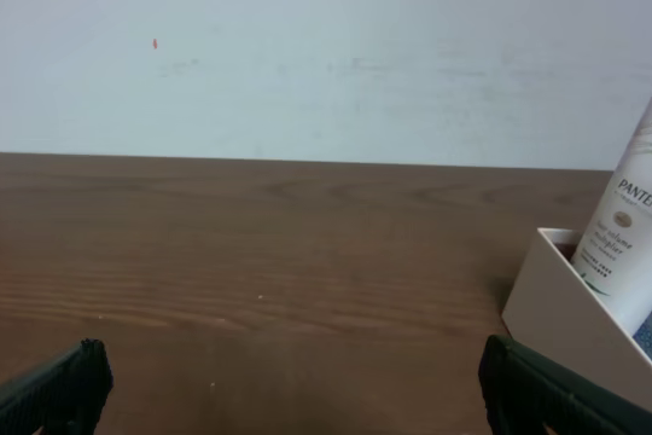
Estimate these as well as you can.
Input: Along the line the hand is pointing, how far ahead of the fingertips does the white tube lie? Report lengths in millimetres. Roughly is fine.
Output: 129
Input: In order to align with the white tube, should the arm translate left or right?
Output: right
